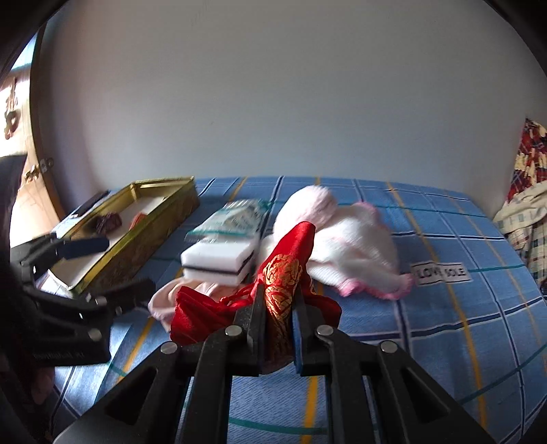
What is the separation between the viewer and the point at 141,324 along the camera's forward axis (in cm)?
17.4

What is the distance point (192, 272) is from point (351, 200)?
0.955ft

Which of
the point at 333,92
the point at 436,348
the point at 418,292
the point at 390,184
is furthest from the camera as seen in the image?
the point at 390,184

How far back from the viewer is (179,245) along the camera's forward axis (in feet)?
0.930

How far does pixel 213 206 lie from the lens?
0.368 m

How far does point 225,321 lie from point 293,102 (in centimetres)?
41.1

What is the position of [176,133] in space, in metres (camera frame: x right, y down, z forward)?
(-0.240, -0.248, 0.433)

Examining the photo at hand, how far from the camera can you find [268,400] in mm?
123

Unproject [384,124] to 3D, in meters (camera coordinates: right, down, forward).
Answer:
(0.229, -0.231, 0.352)

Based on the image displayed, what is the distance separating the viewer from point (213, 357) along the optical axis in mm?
63

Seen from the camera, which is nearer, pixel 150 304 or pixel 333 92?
pixel 150 304

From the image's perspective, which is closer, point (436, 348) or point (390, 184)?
point (436, 348)

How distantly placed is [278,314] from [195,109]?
1.565ft

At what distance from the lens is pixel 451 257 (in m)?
0.220

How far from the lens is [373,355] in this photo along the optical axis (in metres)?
0.066

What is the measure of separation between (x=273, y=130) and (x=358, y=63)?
0.780 feet

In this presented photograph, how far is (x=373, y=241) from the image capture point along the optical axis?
17.7 cm
